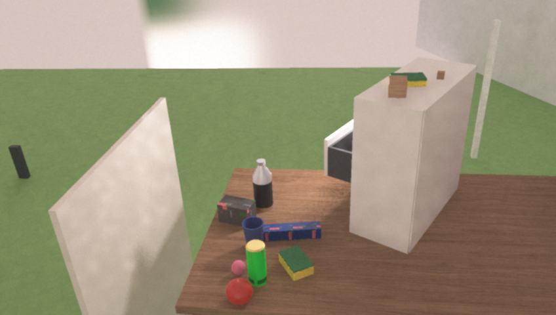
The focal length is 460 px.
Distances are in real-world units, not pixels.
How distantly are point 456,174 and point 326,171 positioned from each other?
1.669 feet

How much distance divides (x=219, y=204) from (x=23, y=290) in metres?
1.551

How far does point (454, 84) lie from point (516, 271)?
1.868 ft

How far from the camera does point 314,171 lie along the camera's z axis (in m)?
1.894

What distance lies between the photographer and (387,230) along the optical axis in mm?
1427

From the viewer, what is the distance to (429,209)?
58.52 inches

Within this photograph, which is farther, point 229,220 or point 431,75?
point 229,220

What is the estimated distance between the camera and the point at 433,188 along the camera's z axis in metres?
1.463

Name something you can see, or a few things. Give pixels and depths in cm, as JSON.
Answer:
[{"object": "cup", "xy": [253, 225], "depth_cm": 147.7}, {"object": "box", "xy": [235, 209], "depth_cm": 155.5}, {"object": "bottle", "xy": [262, 187], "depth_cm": 160.3}]

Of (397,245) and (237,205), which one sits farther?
(237,205)

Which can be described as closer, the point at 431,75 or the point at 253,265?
the point at 253,265

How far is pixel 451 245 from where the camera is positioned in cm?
144.6

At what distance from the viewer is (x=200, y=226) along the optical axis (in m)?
2.903

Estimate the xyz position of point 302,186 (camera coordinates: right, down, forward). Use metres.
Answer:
(0.096, 0.111, 1.797)

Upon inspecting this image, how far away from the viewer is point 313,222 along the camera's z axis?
1.515m

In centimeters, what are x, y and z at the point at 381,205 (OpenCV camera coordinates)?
(31.4, 14.4, 140.3)

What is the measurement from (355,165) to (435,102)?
298 millimetres

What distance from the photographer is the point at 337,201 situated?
5.543ft
